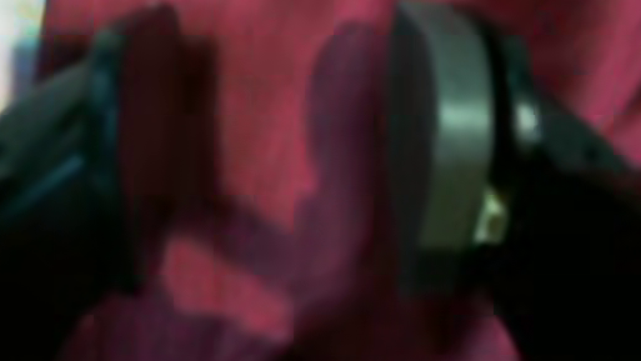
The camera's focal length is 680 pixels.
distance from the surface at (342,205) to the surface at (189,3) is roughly 0.048 m
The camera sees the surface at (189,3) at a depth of 0.125 m.
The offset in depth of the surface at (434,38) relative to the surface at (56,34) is -0.031 m.
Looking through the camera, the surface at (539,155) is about 0.085 m away.
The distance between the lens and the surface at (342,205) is 0.131 m.
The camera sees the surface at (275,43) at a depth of 0.127 m.
